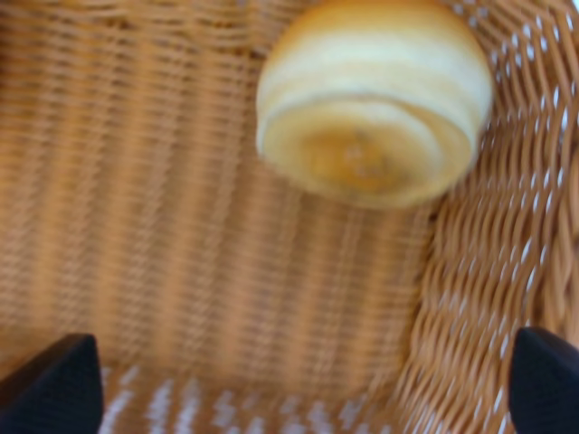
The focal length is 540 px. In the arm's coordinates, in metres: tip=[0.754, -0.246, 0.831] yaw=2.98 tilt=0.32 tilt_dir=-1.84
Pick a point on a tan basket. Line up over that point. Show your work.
Tan basket: pixel (250, 305)
Where the gripper would land: (289, 276)
Offset right in the picture ~ -0.016 m
Offset up in the picture ~ -0.012 m
Picture right, in the arm's axes = (cos(yaw), sin(yaw)) = (cos(2.98), sin(2.98)) = (-0.987, 0.161)
Picture up, in the arm's axes = (-sin(yaw), cos(yaw)) = (-0.161, -0.987)
Move = offset right * picture right + offset up * picture up = -0.016 * (-0.987, 0.161) + (-0.012) * (-0.161, -0.987) = (0.018, 0.009) m
Goal = tip + move = (0.754, -0.246) + (0.018, 0.009) = (0.772, -0.237) m
Distance to move = sqrt(0.018**2 + 0.009**2) = 0.02012 m
Already lined up (within 0.02 m)? 0.02012 >= 0.02, so no
